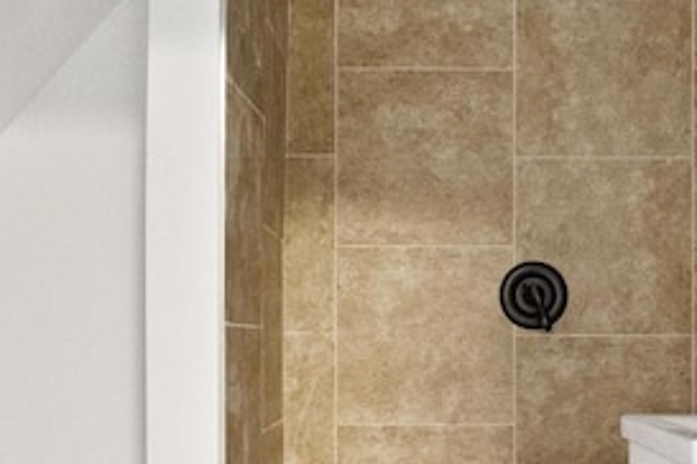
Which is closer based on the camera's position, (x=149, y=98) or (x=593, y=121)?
(x=149, y=98)

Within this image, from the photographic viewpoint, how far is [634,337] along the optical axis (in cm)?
333

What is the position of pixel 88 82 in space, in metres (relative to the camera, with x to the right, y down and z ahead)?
(-0.51, -0.29, 2.76)

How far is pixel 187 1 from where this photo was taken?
7.77 ft

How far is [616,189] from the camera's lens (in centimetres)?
335

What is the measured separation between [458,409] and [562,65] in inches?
34.8

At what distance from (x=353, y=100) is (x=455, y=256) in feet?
1.50

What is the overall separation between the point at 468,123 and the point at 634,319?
63 centimetres

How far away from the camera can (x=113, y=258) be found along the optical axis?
8.99 ft

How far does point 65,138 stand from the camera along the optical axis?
108 inches

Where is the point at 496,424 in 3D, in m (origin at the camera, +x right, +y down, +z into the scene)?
(0.36, 0.47, 3.34)

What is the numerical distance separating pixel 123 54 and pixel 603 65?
1.23 m

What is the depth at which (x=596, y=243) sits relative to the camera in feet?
11.0

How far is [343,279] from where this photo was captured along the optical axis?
3373mm

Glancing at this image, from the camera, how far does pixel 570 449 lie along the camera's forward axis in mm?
3330

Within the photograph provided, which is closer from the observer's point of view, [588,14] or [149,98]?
[149,98]

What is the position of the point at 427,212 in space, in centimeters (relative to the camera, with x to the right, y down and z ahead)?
(19, -5, 337)

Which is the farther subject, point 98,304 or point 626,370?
point 626,370

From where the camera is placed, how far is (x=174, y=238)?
2.35 metres

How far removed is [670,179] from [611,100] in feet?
0.79

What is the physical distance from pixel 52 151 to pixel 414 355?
41.9 inches
